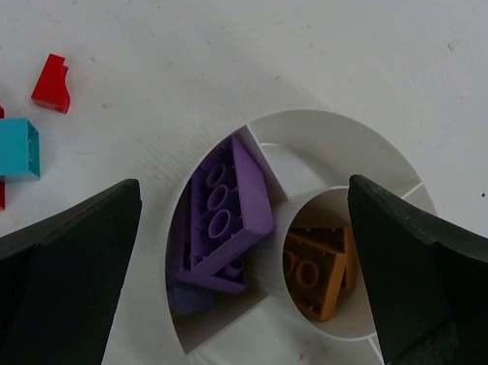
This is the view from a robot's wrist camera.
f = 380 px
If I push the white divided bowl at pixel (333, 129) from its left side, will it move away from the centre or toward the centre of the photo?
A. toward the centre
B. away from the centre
B. away from the centre
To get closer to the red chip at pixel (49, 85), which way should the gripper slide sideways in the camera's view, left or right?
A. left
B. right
A. left
